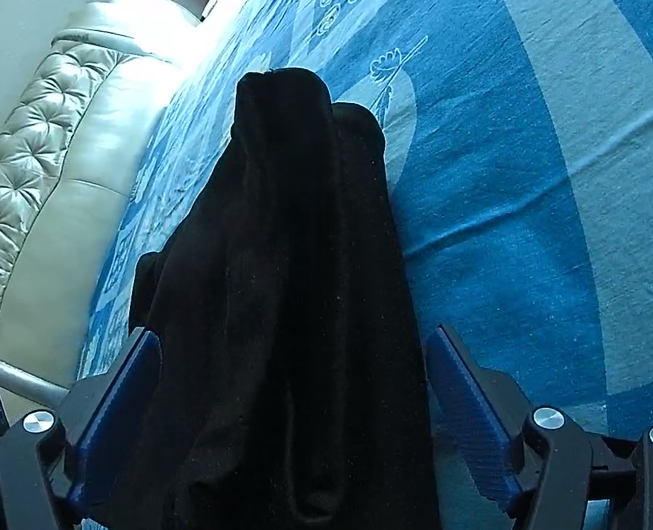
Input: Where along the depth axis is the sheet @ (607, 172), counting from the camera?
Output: 9.6cm.
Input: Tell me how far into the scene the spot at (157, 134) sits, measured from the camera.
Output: 122.9cm.
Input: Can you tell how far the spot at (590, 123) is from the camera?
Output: 10.4cm.
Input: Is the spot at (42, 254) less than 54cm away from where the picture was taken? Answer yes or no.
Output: No.
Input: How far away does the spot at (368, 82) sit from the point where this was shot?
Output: 22.6cm.
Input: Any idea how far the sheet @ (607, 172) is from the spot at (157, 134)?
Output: 133.6cm.
